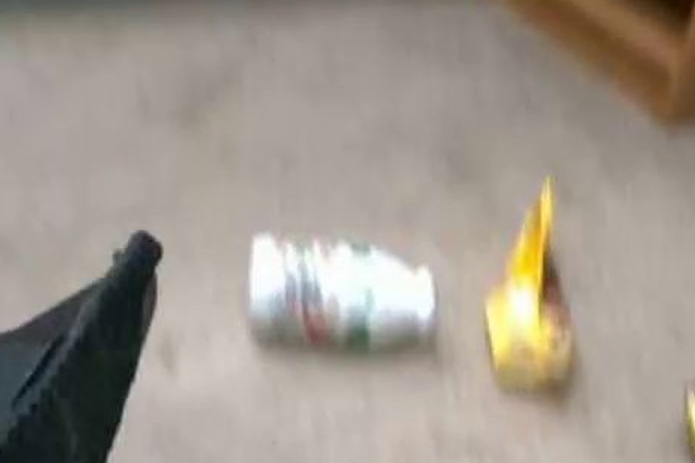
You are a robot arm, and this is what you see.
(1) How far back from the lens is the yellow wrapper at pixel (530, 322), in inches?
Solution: 22.4 inches
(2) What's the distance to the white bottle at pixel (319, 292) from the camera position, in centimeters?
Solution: 50.7 centimeters
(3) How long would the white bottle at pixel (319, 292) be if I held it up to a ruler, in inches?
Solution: 5.2 inches
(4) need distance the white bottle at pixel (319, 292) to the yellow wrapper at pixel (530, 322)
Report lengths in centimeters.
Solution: 16.7 centimeters
